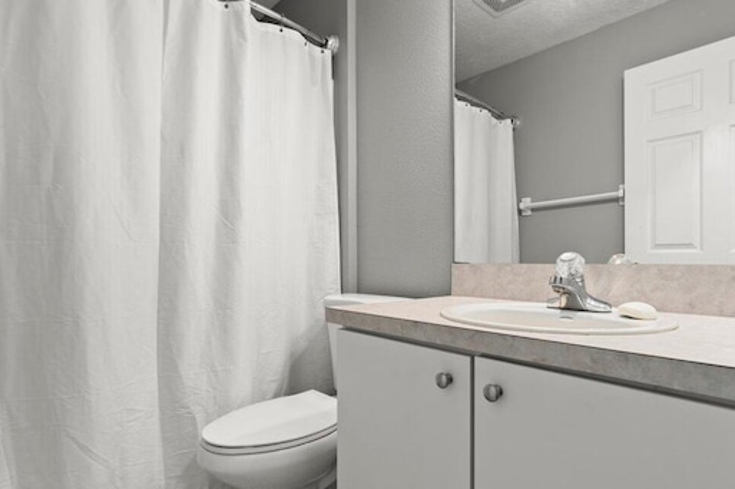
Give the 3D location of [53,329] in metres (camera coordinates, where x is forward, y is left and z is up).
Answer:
(1.24, 0.91, -0.25)

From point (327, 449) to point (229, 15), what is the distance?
1.56m

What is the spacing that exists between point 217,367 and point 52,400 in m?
0.48

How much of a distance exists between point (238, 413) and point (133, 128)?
99 cm

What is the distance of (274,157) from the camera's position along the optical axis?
1716 millimetres

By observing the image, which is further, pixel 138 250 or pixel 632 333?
pixel 138 250

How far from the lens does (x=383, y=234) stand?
70.1 inches

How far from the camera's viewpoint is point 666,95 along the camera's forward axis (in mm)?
1040

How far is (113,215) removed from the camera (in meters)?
1.33

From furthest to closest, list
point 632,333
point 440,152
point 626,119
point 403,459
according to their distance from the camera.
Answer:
point 440,152, point 626,119, point 403,459, point 632,333

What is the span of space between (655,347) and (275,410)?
3.87 ft

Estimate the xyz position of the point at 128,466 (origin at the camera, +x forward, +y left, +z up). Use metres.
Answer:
(1.34, 0.76, -0.70)

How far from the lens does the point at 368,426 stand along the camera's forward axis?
3.11 ft

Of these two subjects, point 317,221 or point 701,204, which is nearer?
point 701,204

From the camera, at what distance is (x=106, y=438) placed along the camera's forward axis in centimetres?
130

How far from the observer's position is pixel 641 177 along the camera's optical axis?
3.55 ft

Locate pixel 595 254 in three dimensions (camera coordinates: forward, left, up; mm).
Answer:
(1156, -622, -28)

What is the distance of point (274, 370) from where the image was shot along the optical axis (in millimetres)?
1672

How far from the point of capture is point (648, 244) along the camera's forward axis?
3.49ft

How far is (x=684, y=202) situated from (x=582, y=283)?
0.98 ft

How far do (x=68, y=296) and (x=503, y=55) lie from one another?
1.53 meters

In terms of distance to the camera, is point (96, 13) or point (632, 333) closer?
point (632, 333)

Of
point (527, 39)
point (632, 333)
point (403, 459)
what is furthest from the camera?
point (527, 39)
